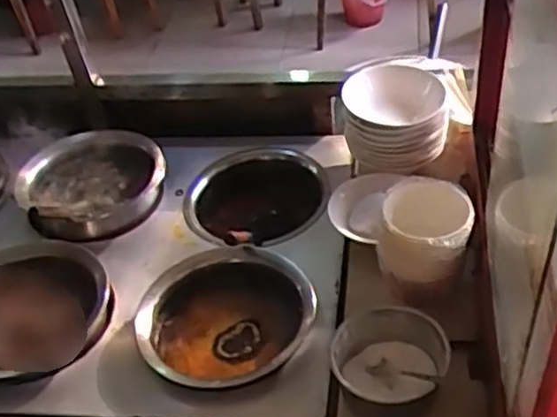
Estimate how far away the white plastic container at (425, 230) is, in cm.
97.7
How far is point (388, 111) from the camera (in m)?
1.106
